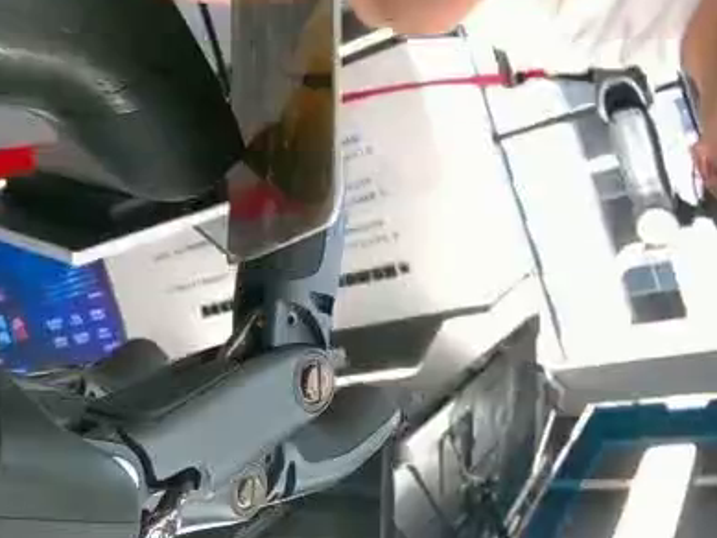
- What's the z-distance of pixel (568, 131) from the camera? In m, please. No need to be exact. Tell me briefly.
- 5.9 metres or so.
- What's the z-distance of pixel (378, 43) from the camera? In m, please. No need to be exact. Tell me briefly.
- 5.7 metres or so.
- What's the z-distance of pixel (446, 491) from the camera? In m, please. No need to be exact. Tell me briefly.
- 3.0 metres or so.
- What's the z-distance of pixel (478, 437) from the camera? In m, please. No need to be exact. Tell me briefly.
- 3.2 metres or so.
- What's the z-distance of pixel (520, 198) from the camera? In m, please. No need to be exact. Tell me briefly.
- 6.1 metres or so.
